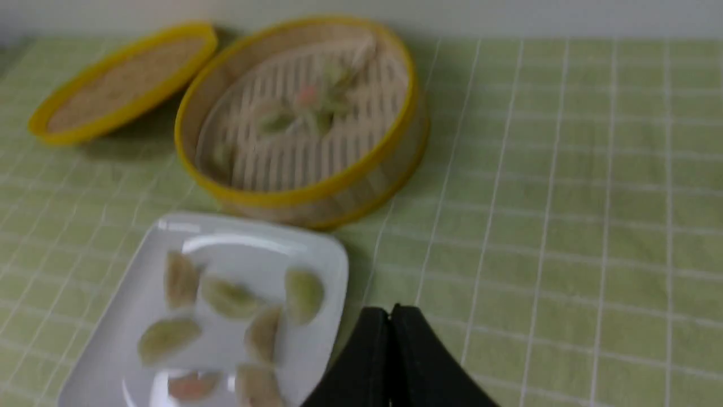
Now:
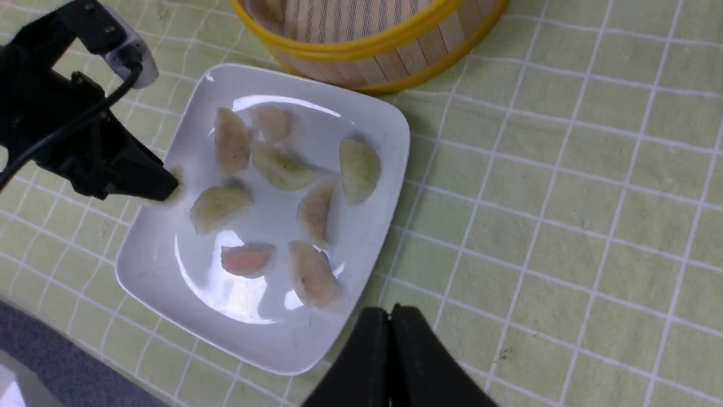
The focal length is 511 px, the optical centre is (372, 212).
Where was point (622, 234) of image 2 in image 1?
[540, 335]
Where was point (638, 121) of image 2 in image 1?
[538, 242]
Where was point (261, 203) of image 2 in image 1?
[208, 336]
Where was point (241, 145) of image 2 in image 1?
[189, 282]
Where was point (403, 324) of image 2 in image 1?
on the gripper
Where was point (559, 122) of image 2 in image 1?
[474, 245]
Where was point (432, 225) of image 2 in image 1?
hidden
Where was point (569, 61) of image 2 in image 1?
[476, 198]
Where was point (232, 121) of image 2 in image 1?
[182, 262]
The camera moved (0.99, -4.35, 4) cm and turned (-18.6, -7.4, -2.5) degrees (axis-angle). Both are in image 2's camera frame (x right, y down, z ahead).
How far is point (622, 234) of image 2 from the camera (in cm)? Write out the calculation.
Match in image 1: (540, 335)
Lens distortion: small
With the camera's turn undone = (540, 335) rotated by (18.6, 7.4, 2.5) degrees = (609, 177)
Disparity in y = 177 - 234 = -57 px
Pixels from centre = 177 - 212 = -35 px
Depth = (focal length * move down - pixels from centre * move ahead) / disparity = (511 * (-4.35) - (-35) * 4) / (-57) = (-2222.85 - (-140)) / (-57) = -2082.85 / (-57) = 36.5 cm
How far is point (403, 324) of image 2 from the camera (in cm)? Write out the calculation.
Match in image 1: it moves with the camera, so can't triangulate
Estimated depth ~ 10.3 cm
